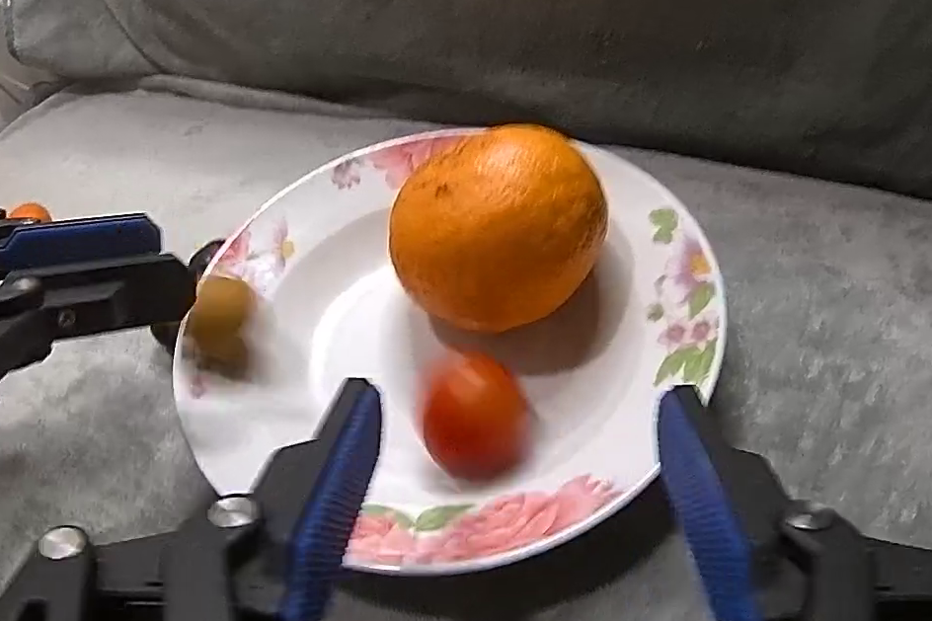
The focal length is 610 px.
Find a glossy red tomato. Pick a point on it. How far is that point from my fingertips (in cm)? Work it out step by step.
Where the fingertips would meet: at (519, 407), depth ≈ 12.9 cm
Glossy red tomato: at (474, 408), depth ≈ 15.7 cm
Ahead = object depth − fingertip depth = 15.7 − 12.9 = 2.8 cm
Right of the fingertips ≈ -1.2 cm
Down from the fingertips ≈ 0.8 cm
Straight-line distance = √(ahead² + right² + down²) = √(2.8² + (-1.2)² + 0.8²) = 3.1 cm
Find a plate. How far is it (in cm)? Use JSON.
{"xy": [645, 327], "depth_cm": 18.7}
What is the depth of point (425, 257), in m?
0.176
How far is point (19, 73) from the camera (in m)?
0.418
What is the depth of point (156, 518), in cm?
16.2
